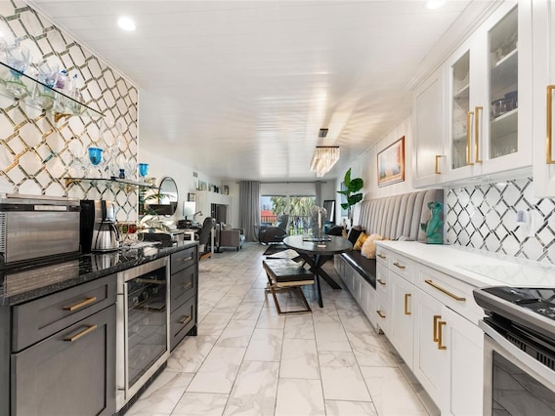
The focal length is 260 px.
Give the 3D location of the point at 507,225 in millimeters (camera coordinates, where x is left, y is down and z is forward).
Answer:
(-1518, 113, 1746)

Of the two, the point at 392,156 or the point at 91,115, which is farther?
the point at 392,156

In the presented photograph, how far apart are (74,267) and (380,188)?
4481 millimetres

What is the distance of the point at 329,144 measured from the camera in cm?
479

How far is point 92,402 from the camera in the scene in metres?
1.26

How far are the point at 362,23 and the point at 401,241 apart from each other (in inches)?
75.9

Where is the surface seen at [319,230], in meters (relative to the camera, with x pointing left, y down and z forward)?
(-0.66, 0.37, 4.20)

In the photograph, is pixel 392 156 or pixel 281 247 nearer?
pixel 392 156

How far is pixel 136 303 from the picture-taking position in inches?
62.1

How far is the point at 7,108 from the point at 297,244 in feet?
9.88

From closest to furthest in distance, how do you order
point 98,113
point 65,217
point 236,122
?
point 65,217 → point 98,113 → point 236,122

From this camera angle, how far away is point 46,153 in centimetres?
162

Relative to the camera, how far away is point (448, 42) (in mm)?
1801

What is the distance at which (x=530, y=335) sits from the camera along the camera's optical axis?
2.65 ft

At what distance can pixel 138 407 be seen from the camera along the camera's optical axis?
159 cm

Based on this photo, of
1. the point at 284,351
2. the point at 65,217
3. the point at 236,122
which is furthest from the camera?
the point at 236,122

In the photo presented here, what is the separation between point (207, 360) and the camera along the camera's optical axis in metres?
2.10

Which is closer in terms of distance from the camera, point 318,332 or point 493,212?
point 493,212

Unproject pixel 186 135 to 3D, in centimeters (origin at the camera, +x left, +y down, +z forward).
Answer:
(151, -120, 435)

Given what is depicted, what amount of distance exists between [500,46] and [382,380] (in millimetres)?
2198

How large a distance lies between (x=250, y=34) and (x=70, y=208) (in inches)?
64.1

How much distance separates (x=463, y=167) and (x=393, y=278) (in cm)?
97

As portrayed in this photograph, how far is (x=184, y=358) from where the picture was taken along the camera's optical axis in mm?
2124
